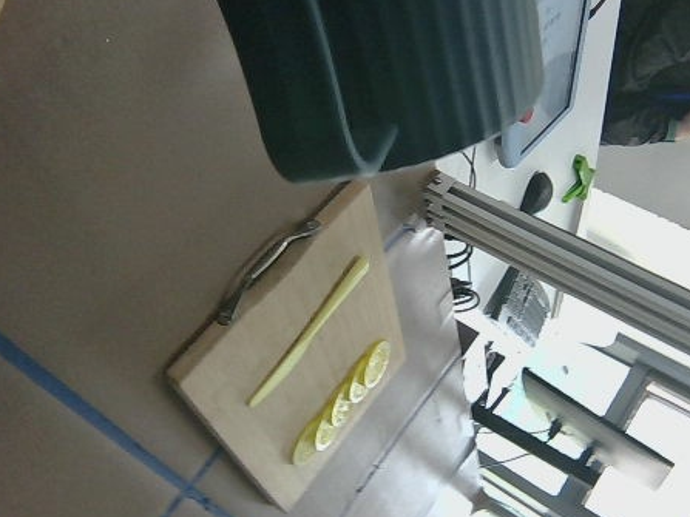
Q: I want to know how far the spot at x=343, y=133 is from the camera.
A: 13.9 cm.
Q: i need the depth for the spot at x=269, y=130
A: 14.2 cm.
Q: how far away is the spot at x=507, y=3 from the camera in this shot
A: 16.3 cm.
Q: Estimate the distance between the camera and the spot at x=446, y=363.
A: 108.7 cm.
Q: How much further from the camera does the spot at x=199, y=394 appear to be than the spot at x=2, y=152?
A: 20.5 cm.
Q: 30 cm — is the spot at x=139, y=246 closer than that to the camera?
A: No.
